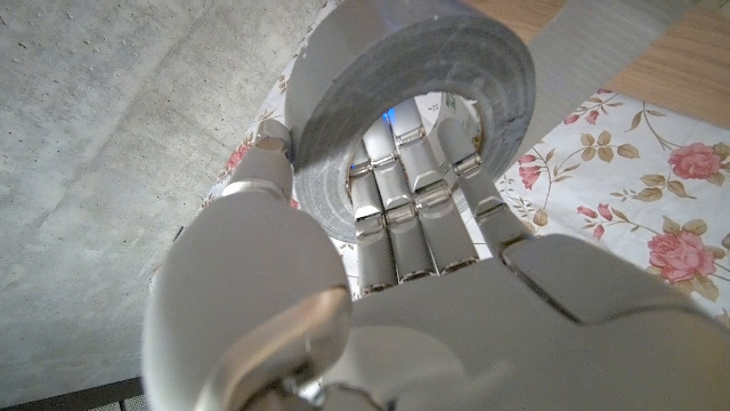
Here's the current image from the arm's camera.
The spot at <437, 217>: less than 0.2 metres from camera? Yes
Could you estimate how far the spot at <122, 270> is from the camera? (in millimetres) 849 millimetres
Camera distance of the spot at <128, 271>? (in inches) 34.0 inches
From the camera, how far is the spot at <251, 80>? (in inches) 32.0 inches
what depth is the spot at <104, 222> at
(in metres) 0.737 metres
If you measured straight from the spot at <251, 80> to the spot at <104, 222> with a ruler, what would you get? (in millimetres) 577 millimetres
